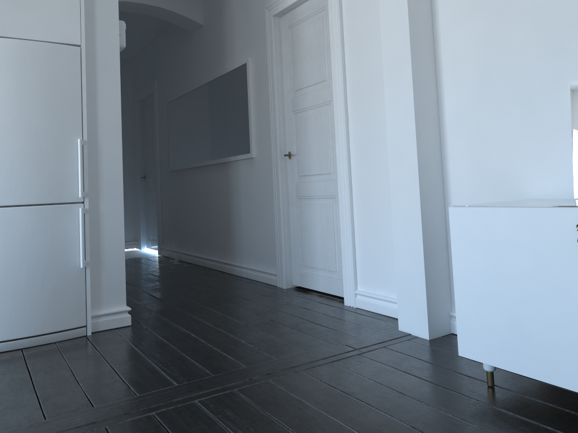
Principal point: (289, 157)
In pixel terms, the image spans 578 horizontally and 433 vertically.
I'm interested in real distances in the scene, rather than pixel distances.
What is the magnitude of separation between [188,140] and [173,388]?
412 centimetres

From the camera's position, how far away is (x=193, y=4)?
18.5 feet

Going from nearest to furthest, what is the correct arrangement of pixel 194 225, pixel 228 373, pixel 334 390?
pixel 334 390 → pixel 228 373 → pixel 194 225

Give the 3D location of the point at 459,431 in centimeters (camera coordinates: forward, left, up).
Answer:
(167, -57, -92)

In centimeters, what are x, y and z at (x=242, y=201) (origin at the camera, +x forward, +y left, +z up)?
(489, 46, -44)

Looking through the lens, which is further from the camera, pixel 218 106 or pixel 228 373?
pixel 218 106

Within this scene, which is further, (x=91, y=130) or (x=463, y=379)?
(x=91, y=130)

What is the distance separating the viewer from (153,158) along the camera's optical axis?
744cm

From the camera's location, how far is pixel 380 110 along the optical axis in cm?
323

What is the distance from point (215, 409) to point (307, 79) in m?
2.68

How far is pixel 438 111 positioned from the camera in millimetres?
2829

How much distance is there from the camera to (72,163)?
3.07 metres

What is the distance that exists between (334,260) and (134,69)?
563 centimetres

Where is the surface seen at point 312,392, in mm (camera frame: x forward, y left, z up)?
(2048, -97, -969)

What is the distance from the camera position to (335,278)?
12.3ft

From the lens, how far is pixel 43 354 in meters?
2.71

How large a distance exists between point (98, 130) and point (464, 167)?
2.27m

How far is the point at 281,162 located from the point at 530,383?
2631 millimetres

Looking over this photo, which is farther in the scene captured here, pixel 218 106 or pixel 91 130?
pixel 218 106

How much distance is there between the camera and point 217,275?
503 cm

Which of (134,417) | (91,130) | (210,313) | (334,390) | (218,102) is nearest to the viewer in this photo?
(134,417)

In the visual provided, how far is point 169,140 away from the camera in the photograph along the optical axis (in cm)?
663

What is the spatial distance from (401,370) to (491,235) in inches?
30.8
